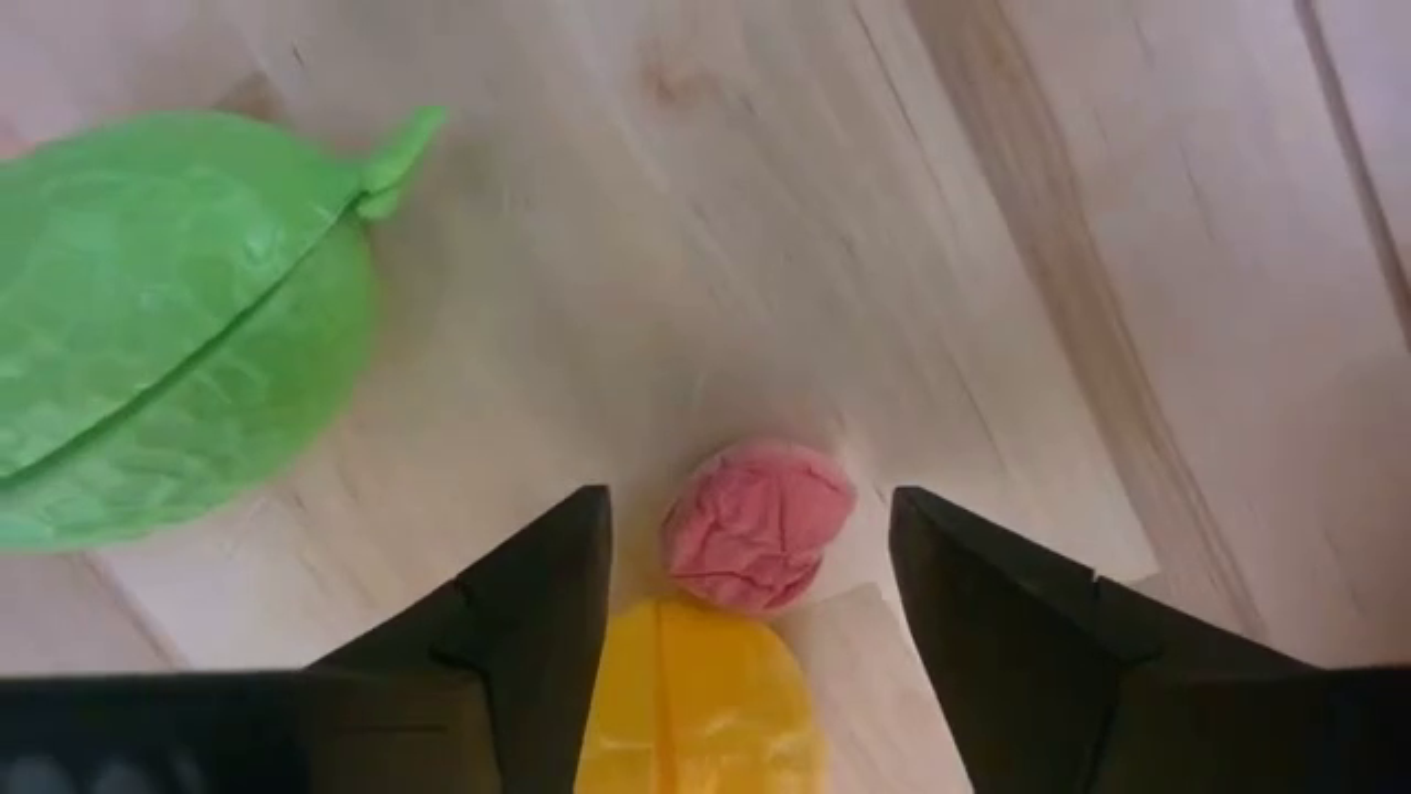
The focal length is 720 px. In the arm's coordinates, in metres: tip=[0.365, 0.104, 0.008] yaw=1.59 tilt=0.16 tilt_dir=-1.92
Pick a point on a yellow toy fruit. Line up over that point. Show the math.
Yellow toy fruit: at (695, 704)
Spot straight below the gripper: (772, 517)
Gap right in the picture: about -0.009 m
Gap up in the picture: about -0.022 m
Picture right, in the arm's axes = (cos(yaw), sin(yaw)) = (cos(1.59), sin(1.59)) = (-0.019, 1.000)
Picture up, in the arm's axes = (-sin(yaw), cos(yaw)) = (-1.000, -0.019)
Move = gap right * picture right + gap up * picture up = -0.009 * (-0.019, 1.000) + (-0.022) * (-1.000, -0.019) = (0.022, -0.009) m
Goal = tip + move = (0.365, 0.104) + (0.022, -0.009) = (0.387, 0.095) m
Distance to move = sqrt(0.022^2 + (-0.009)^2) = 0.024 m
Lined up before the move (within 0.02 m)? 0.024 >= 0.02, so no
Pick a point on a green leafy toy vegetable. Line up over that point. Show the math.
Green leafy toy vegetable: at (168, 320)
Spot straight below the gripper: (772, 517)
Gap right in the picture: about -0.066 m
Gap up in the picture: about 0.034 m
Picture right, in the arm's axes = (cos(yaw), sin(yaw)) = (cos(1.59), sin(1.59)) = (-0.019, 1.000)
Picture up, in the arm's axes = (-sin(yaw), cos(yaw)) = (-1.000, -0.019)
Move = gap right * picture right + gap up * picture up = -0.066 * (-0.019, 1.000) + 0.034 * (-1.000, -0.019) = (-0.033, -0.067) m
Goal = tip + move = (0.365, 0.104) + (-0.033, -0.067) = (0.332, 0.037) m
Distance to move = sqrt((-0.033)^2 + (-0.067)^2) = 0.075 m
Lined up before the move (within 0.02 m)? 0.075 >= 0.02, so no
